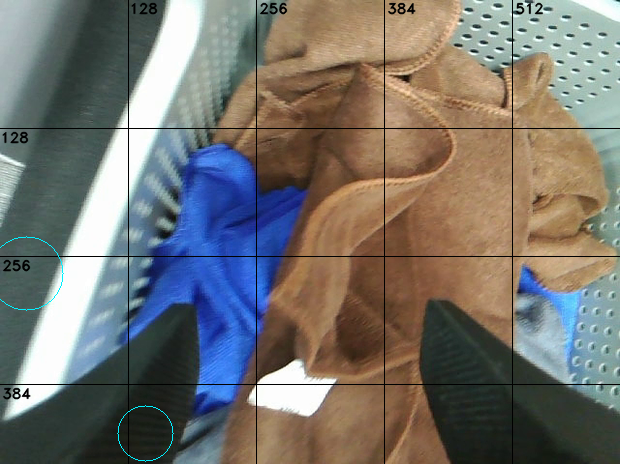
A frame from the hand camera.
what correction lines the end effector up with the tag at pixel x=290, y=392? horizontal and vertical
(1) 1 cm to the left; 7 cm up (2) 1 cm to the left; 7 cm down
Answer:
2
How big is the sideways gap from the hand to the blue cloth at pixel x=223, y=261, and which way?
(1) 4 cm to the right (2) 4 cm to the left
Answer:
2
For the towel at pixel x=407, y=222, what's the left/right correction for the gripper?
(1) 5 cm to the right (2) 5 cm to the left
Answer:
1
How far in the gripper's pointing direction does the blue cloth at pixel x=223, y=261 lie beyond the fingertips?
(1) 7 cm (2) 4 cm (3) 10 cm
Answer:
3
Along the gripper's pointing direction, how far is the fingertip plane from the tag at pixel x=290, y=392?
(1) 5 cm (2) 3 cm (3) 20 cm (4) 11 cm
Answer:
1
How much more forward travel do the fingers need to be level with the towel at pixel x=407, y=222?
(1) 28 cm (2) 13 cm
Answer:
2
